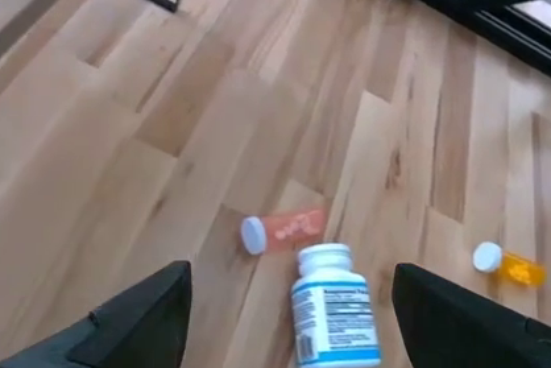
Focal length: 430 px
<question>For a straight-on approach to the white bottle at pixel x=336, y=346, what lateral and vertical repositioning does the gripper need first?
1: 0.04 meters right; 0.12 meters down
2: 0.04 meters left; 0.12 meters down
3: 0.04 meters right; 0.12 meters up
4: 0.04 meters left; 0.12 meters up</question>
<answer>1</answer>
<question>Fingertips: closer than 0.5 meters to the cap at pixel x=252, y=230?
1: No
2: Yes</question>
<answer>2</answer>
<question>If the end effector travels 0.06 meters straight along where it's pointed, does it stop short of the white bottle?
1: Yes
2: No</question>
<answer>1</answer>
